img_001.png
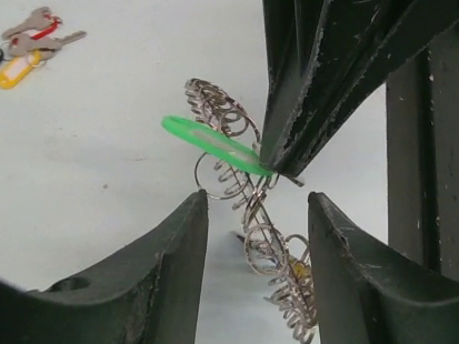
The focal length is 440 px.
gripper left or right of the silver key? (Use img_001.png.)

right

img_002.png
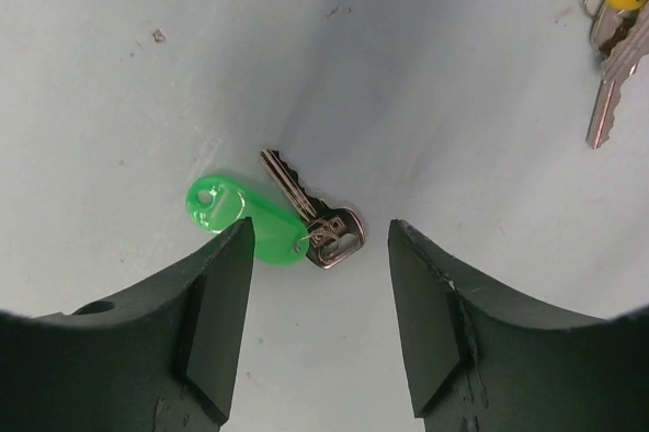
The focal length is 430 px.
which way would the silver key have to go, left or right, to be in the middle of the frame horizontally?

left

